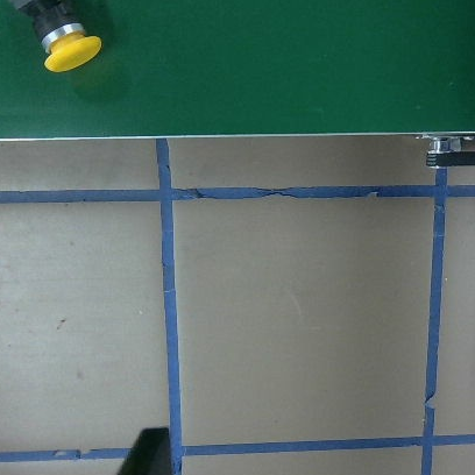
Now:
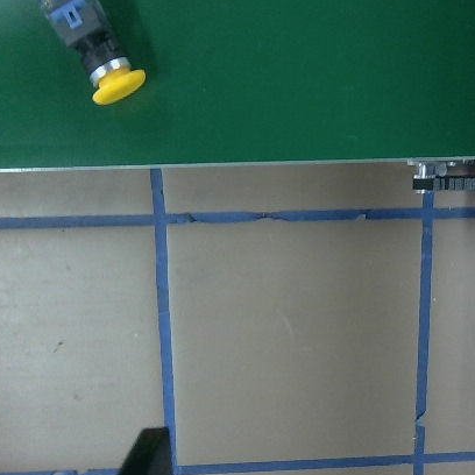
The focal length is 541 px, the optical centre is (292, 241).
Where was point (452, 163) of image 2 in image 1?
[468, 137]
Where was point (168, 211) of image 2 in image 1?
[174, 186]
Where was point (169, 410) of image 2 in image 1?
[174, 389]
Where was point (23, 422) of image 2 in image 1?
[25, 401]
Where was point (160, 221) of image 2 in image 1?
[166, 197]
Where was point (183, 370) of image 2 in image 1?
[188, 350]
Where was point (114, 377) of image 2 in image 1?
[118, 356]
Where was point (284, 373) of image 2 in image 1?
[292, 353]
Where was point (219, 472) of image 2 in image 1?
[224, 453]
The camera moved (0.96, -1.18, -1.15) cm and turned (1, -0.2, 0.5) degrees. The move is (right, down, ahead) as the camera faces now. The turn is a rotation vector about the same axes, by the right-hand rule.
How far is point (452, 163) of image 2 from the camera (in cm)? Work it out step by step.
In image 1: (468, 137)
Lens distortion: small
Without the rotation = (468, 137) rotated by (-1, 0.2, -0.5) degrees = (469, 145)
Disparity in y = 145 - 163 = -18 px
Pixels from centre = 145 - 241 = -96 px
Depth = (focal length × move down - pixels from centre × move ahead) / disparity = (541 × (-1.18) - (-96) × (-1.15)) / (-18) = (-638.38 - 110.4) / (-18) = -748.78 / (-18) = 41.6 cm
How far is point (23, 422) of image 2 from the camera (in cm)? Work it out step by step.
In image 1: (25, 401)
Lens distortion: small
Without the rotation = (25, 401) rotated by (-1, 0.2, -0.5) degrees = (27, 413)
Disparity in y = 413 - 422 = -9 px, too small to triangulate
Depth by eye ≈ 49.8 cm
